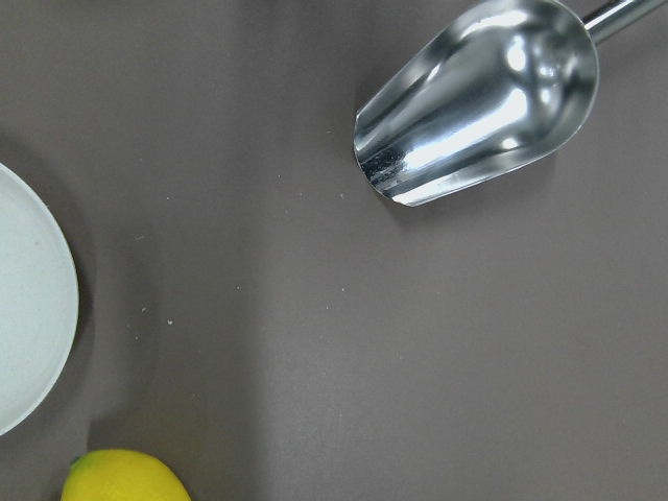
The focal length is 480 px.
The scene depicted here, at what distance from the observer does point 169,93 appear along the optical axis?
1.039 ft

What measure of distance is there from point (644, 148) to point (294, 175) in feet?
0.780

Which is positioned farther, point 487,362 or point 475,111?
point 487,362

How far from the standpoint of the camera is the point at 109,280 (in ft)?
1.064

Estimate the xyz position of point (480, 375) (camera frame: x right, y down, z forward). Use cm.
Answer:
(10.1, 8.7, 33.4)

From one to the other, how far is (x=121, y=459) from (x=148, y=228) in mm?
146

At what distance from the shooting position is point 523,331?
333 millimetres

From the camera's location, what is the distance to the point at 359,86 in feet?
1.049

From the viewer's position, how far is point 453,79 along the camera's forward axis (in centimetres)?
29.5

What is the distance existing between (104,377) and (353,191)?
211 mm

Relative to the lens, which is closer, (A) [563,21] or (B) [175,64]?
(A) [563,21]

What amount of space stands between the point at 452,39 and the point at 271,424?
27.5 centimetres

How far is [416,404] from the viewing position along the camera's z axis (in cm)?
33.4

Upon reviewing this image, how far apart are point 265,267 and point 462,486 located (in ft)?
0.678

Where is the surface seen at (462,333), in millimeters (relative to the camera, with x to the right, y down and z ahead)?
(88, 58, 332)

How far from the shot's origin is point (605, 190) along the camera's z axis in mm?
328

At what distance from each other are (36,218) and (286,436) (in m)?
0.220

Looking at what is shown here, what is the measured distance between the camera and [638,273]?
1.089 ft

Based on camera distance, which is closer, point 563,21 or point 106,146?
point 563,21

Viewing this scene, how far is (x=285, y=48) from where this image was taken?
317 millimetres

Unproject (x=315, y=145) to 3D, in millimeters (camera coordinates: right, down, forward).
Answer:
(-13, -69, 321)
